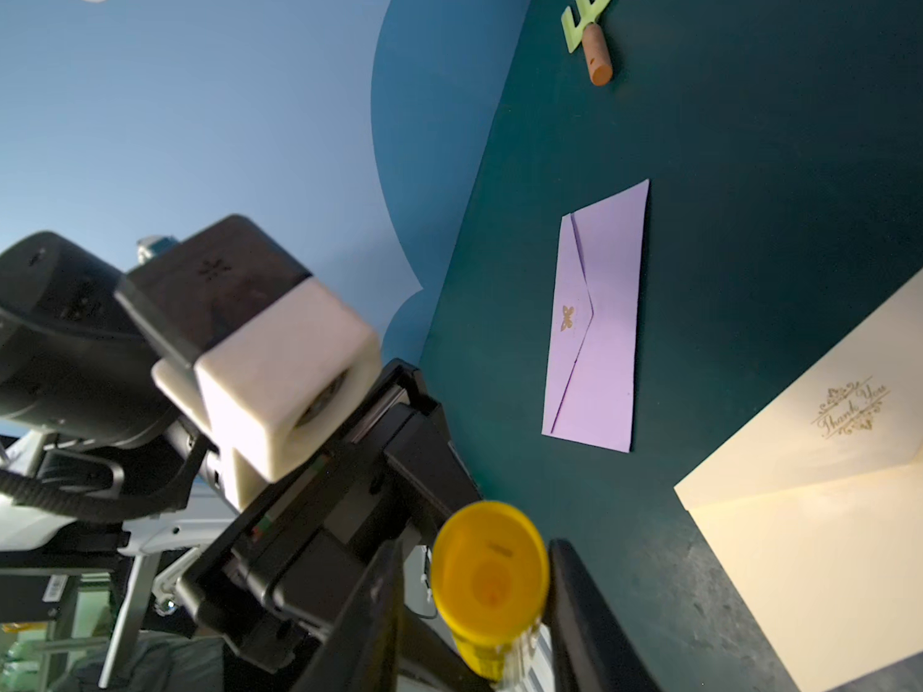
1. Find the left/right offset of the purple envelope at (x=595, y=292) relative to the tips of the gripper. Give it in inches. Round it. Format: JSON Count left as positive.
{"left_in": -5}
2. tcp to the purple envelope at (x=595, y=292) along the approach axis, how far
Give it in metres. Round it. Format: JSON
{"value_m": 0.31}
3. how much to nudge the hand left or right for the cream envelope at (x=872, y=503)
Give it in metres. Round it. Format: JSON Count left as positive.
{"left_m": -0.19}
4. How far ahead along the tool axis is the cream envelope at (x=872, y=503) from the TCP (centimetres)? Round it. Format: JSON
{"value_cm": 8}
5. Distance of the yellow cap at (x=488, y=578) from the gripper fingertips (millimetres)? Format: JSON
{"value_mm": 5}
